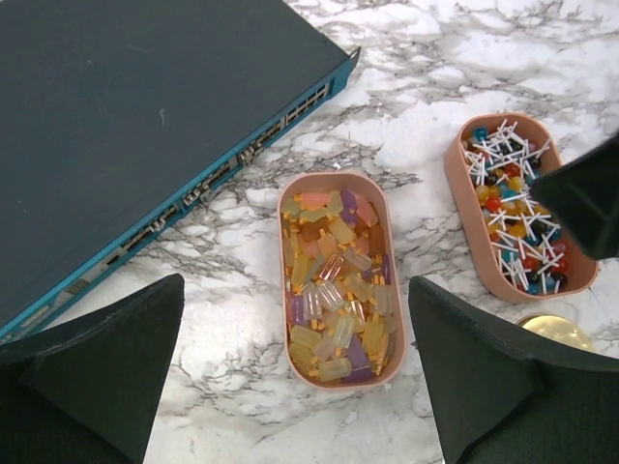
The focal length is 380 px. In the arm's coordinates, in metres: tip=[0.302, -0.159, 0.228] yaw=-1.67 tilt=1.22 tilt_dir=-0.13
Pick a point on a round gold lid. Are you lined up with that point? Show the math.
Round gold lid: pixel (553, 328)
Going straight down, the gripper lands at: (286, 330)
Error right in the picture: about 0.254 m
Error up in the picture: about 0.007 m
Picture right, in the arm's axes = (cos(yaw), sin(yaw)) = (cos(-1.67), sin(-1.67)) = (-0.099, -0.995)
Picture up, in the arm's axes = (-sin(yaw), cos(yaw)) = (0.995, -0.099)
Move = error right * picture right + error up * picture up = 0.254 * (-0.099, -0.995) + 0.007 * (0.995, -0.099) = (-0.018, -0.253) m
Goal = tip + move = (0.302, -0.159) + (-0.018, -0.253) = (0.284, -0.412) m
Length of the move = sqrt((-0.018)^2 + (-0.253)^2) = 0.254 m
Lined up (within 0.02 m)? 0.254 >= 0.02, so no
